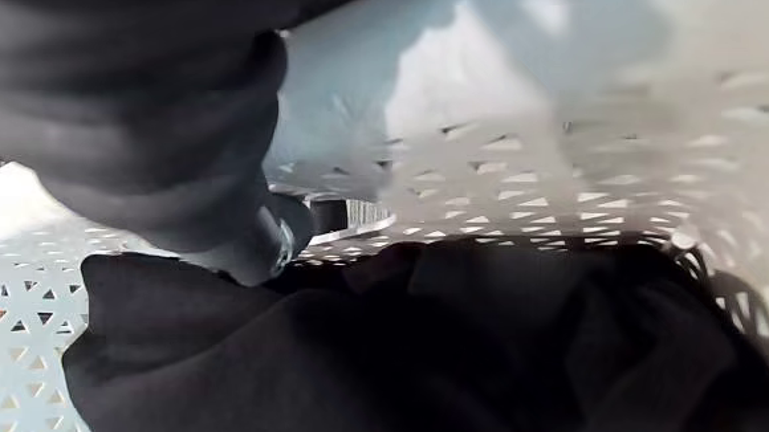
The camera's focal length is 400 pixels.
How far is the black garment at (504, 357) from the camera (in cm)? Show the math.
True span ≈ 26.6 cm
Edges: (65, 357), (759, 357)
Span in pixels = 759 − 65 = 694 px
Depth = focal length × true span ÷ span in pixels = 400 × 26.6 ÷ 694 = 15.3 cm
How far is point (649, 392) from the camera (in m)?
0.132
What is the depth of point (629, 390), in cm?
13.4
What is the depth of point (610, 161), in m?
0.088
